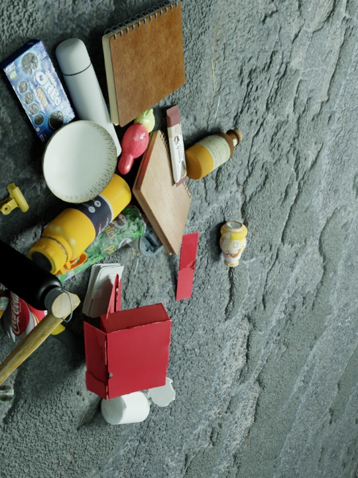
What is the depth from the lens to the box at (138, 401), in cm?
142.1
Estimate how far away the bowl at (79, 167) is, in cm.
105.5
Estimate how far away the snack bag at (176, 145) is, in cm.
123.4
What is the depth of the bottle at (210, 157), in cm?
130.5
